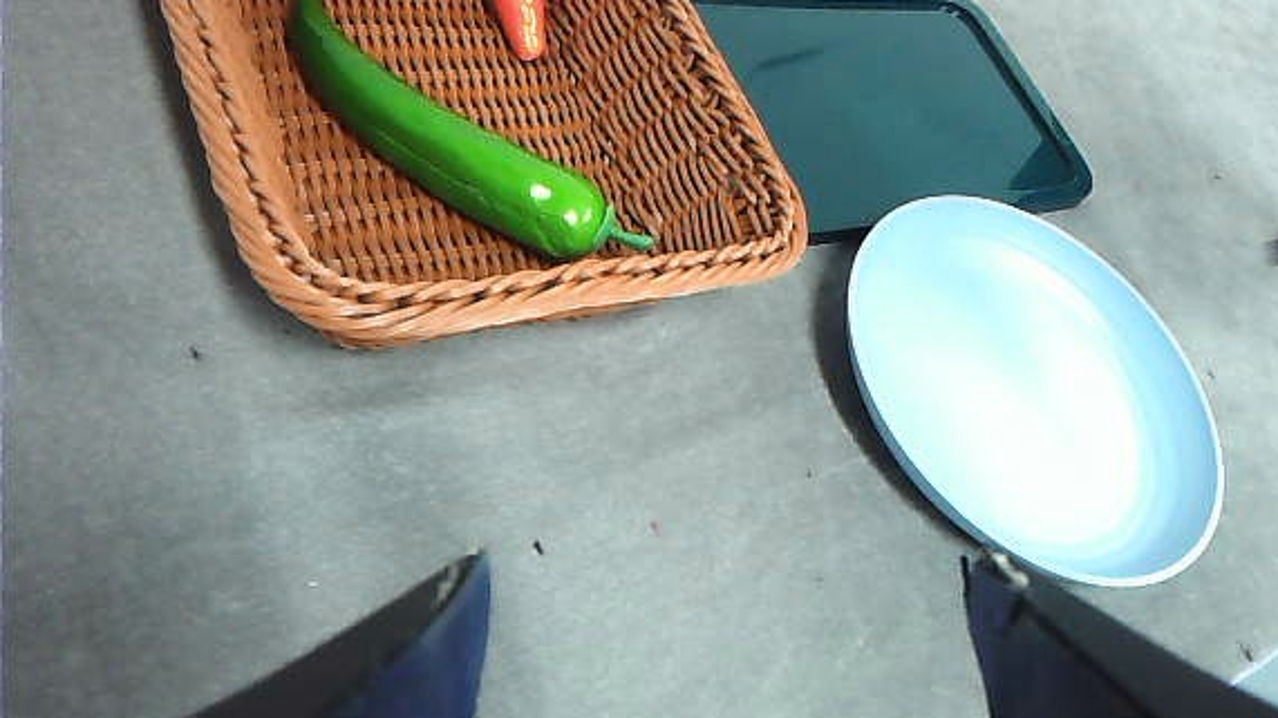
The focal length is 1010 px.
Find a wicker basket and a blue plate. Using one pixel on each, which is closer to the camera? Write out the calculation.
Wicker basket: pixel (247, 177), depth: about 28.6 cm
Blue plate: pixel (1117, 513), depth: about 46.1 cm
Compare the depths: 28.6 < 46.1
Answer: wicker basket
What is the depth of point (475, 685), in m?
0.122
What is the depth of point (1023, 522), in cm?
43.4
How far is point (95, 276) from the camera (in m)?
0.318
